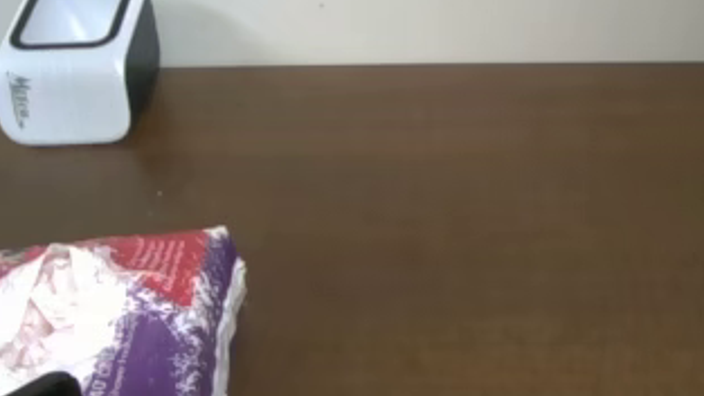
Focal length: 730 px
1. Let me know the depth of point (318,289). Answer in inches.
Close to 15.2 in.
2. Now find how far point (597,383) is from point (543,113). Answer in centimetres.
About 26.8 cm.
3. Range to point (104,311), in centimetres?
It's 28.5 cm away.
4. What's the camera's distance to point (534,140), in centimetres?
Its depth is about 50.1 cm.
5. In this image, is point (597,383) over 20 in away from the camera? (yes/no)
No
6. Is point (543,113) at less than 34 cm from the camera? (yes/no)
No
